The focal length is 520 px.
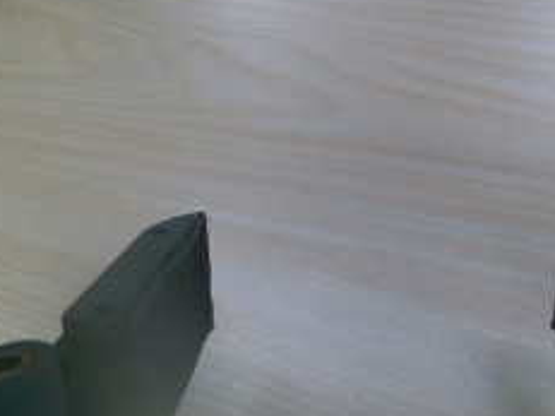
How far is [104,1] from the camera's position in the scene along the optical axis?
0.753 feet

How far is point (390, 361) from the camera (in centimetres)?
12.7

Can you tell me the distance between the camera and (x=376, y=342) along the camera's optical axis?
0.130 metres

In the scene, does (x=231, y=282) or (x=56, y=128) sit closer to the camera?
(x=231, y=282)

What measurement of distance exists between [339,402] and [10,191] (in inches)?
4.93

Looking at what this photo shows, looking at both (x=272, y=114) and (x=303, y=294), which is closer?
(x=303, y=294)

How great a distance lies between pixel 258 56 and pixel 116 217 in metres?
0.078

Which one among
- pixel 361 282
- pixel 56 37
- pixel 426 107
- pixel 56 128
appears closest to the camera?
pixel 361 282

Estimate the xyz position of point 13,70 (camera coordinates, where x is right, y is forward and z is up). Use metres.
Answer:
(-0.100, 0.213, 0.052)

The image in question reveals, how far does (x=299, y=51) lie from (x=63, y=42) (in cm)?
9.6

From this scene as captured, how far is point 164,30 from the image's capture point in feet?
0.695

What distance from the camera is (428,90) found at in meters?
0.171

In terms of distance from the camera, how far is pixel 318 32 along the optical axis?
0.643 ft

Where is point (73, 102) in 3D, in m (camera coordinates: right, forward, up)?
(-0.072, 0.197, 0.038)

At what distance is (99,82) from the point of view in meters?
0.201

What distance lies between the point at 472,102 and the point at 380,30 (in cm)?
4.8

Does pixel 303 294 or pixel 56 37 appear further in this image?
pixel 56 37

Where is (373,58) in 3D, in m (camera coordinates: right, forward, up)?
(0.035, 0.184, 0.053)

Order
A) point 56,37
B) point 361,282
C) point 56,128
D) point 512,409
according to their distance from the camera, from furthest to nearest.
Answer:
point 56,37, point 56,128, point 361,282, point 512,409

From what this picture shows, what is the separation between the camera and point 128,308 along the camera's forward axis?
71 millimetres

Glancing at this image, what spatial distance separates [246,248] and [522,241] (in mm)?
77

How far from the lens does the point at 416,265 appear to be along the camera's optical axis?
139mm

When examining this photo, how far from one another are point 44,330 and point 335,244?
0.269 feet
